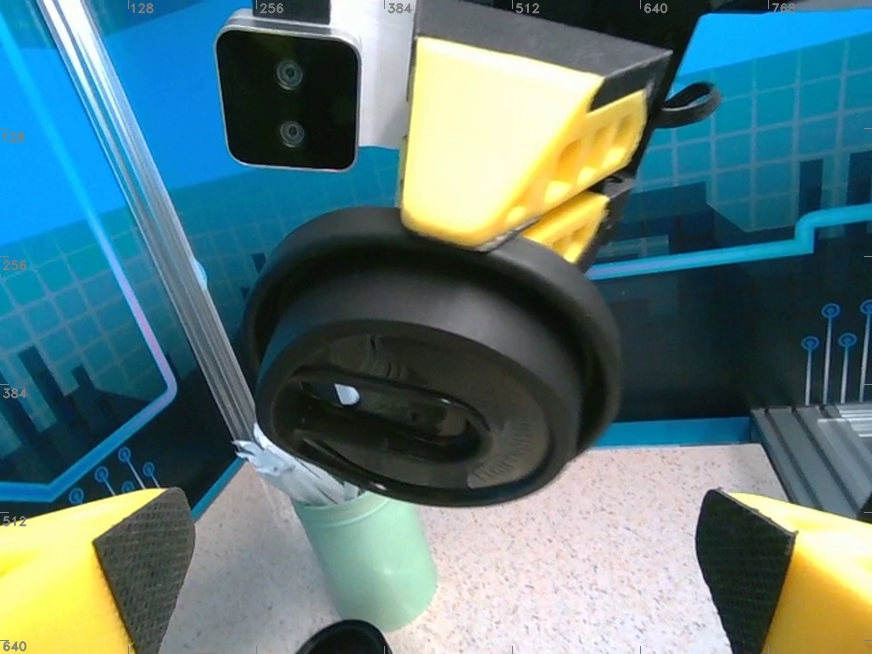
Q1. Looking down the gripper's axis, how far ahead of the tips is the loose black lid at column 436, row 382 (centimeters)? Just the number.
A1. 2.1

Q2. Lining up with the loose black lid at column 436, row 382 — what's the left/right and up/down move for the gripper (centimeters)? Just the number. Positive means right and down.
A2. -0.2, -1.6

